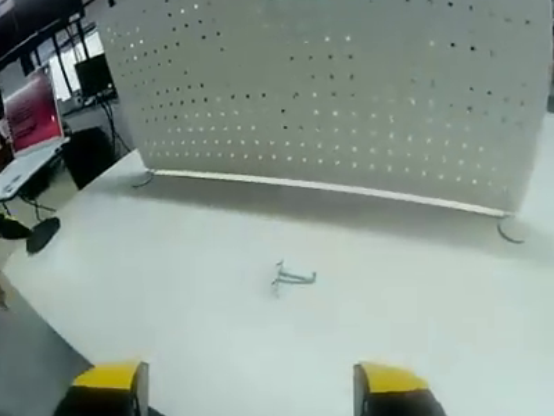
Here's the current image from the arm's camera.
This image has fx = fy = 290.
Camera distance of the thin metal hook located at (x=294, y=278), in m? 0.324 m.
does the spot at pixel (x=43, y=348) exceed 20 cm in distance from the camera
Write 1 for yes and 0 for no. 1
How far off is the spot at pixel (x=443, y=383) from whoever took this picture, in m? 0.195 m.
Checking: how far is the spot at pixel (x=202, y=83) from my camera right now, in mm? 426 mm.
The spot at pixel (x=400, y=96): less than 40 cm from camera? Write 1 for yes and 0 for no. 1
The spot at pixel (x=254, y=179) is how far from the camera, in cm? 50.9 cm.
